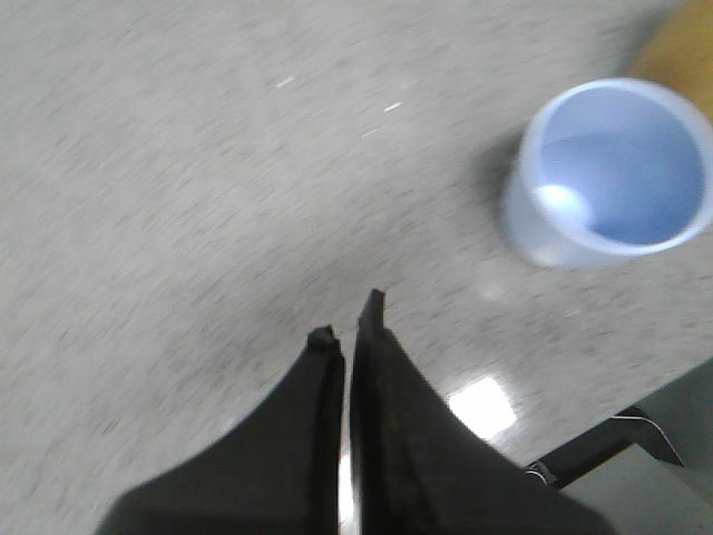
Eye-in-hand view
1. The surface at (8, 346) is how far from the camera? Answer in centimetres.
33.0
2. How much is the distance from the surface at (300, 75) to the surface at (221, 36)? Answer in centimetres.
6.2
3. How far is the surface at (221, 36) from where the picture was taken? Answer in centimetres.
37.2
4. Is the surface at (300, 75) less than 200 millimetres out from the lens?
no
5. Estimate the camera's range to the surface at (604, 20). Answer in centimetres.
36.3
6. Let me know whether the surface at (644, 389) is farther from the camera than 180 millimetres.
yes
